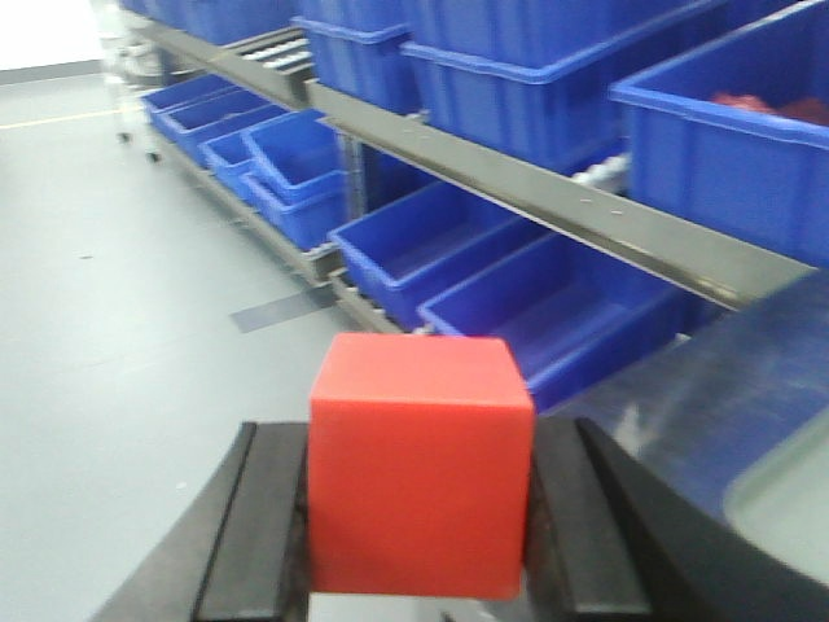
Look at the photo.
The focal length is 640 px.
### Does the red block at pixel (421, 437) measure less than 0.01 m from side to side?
No

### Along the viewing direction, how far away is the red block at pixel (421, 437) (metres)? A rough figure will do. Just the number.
0.10

